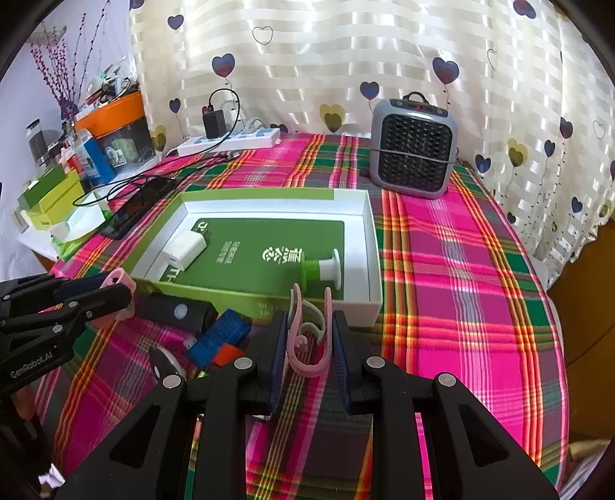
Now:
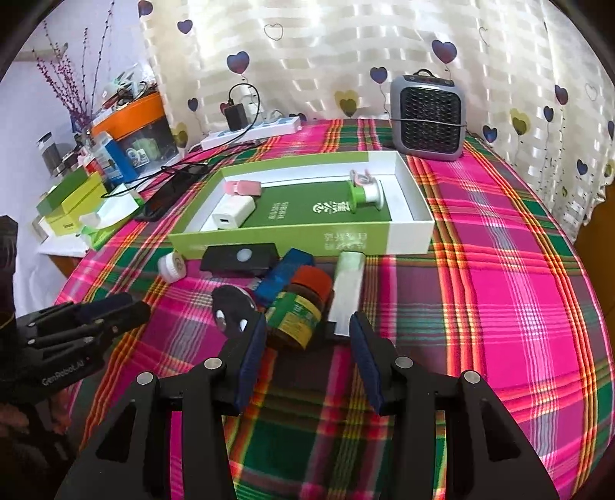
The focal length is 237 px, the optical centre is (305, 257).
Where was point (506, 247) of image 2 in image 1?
[471, 319]
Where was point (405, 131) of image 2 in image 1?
[383, 164]
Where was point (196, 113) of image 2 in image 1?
[178, 115]
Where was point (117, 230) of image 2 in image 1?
[84, 243]
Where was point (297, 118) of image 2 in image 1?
[277, 130]
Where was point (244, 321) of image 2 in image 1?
hidden
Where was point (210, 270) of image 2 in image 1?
[151, 320]
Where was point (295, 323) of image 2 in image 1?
hidden
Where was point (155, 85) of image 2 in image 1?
[138, 83]
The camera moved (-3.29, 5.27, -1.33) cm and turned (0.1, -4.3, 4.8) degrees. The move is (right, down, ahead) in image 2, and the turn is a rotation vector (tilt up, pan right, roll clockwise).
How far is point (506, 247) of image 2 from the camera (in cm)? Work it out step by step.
In image 1: (471, 319)
Lens distortion: too large to triangulate
Estimated depth ≈ 17.0 cm
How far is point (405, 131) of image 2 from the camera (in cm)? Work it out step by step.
In image 1: (383, 164)
Lens distortion: too large to triangulate
Estimated depth ≈ 28.8 cm
